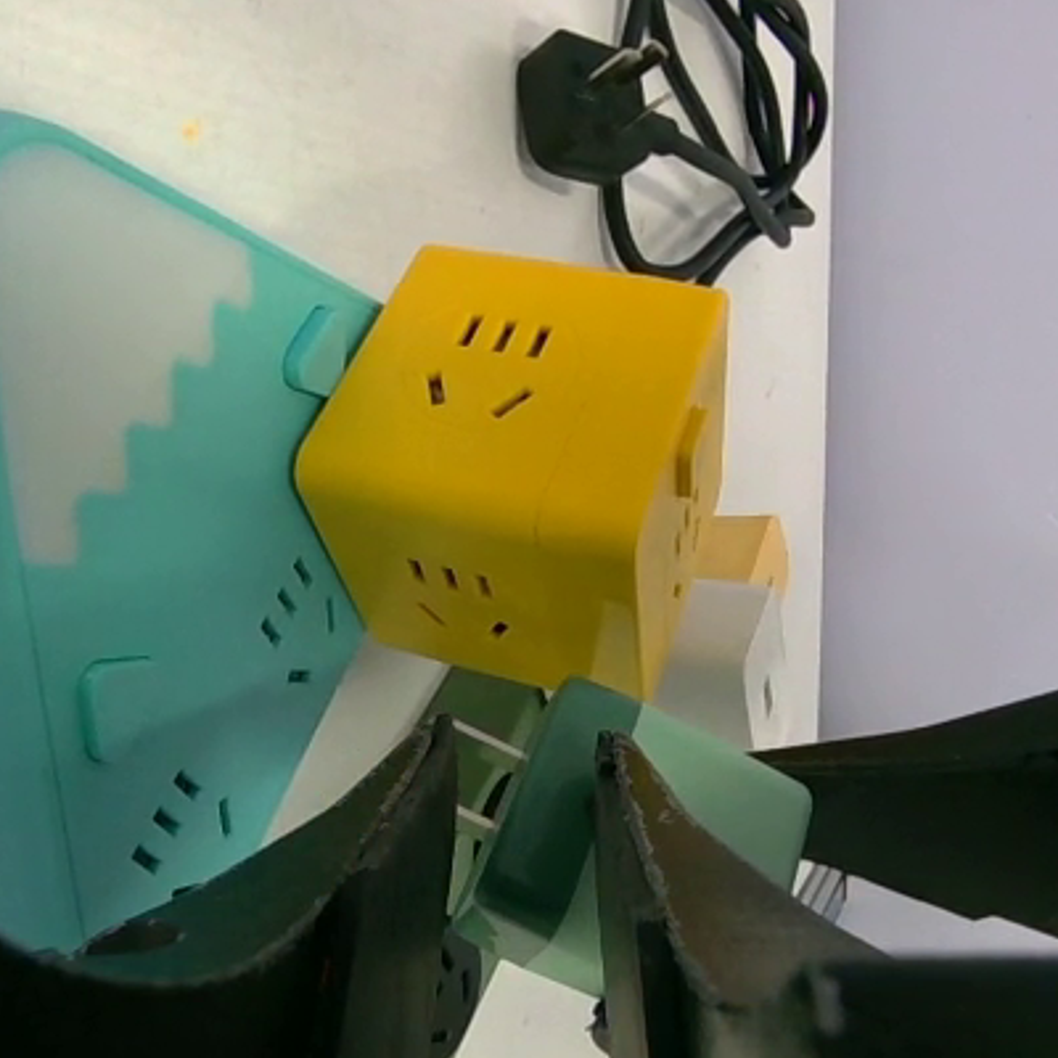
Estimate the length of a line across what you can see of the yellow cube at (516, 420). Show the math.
Actual size ≈ 7.6 cm
Edges: (476, 667), (543, 263)
Apparent size = sqrt((543 - 476)^2 + (667 - 263)^2) = 410 px
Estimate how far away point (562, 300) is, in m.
0.18
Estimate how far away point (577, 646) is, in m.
0.18
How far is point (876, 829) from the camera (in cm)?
16.8
